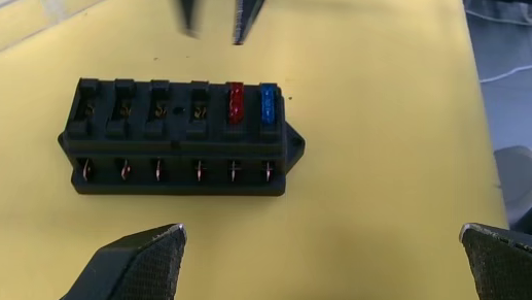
To keep the ribbed black fuse box seen at (155, 136) in the shot while discarding one half, right or left, which half goes?

right

Which border of the frame, left or right, lies nearest the ribbed black fuse box seen at (155, 136)?

left

